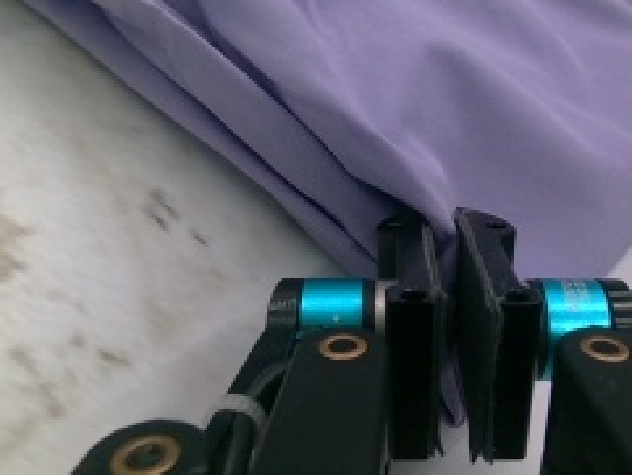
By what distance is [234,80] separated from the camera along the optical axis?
0.108m

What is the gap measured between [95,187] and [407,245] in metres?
0.066

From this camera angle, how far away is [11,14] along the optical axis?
137 mm

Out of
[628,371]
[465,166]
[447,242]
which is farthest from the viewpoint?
[465,166]

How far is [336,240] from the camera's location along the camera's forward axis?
10.5 cm

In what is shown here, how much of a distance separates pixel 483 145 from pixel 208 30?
0.203 ft

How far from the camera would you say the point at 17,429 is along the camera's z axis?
9.6 cm

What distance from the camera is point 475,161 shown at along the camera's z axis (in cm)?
12.3

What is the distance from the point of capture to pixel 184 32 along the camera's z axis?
4.29 inches

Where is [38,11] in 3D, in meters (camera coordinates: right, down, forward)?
(-0.060, -0.050, 0.135)

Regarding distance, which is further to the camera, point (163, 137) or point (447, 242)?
point (163, 137)

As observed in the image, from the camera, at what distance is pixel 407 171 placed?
0.335 ft

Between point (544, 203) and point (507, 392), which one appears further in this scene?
point (544, 203)

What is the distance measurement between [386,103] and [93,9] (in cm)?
6.1

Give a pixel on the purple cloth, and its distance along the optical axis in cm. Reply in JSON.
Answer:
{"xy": [465, 69], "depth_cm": 12.6}

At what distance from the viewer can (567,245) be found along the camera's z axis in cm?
12.1

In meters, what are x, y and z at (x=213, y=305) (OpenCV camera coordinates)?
(-0.019, 0.013, 0.111)

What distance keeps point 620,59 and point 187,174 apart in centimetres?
13.0
